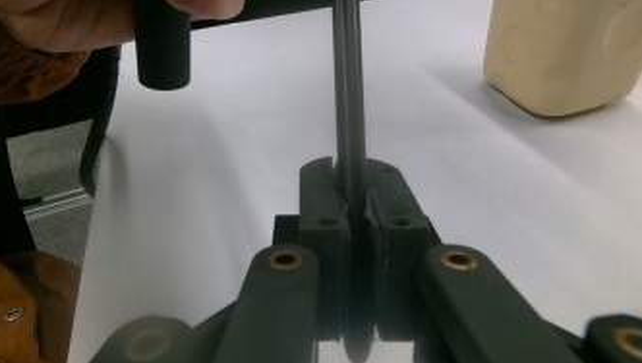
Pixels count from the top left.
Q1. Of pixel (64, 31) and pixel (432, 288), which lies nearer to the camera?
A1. pixel (432, 288)

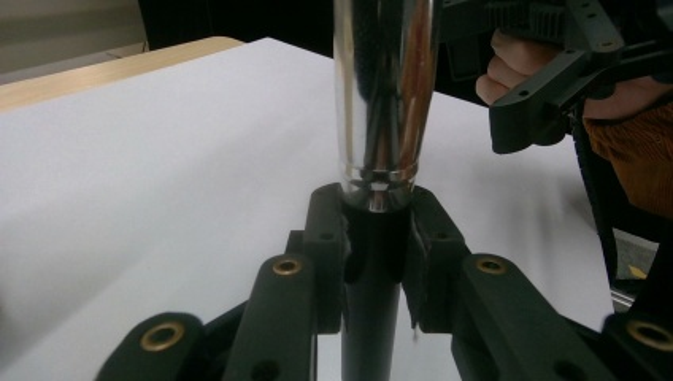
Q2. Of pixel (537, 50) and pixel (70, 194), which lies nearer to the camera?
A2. pixel (537, 50)

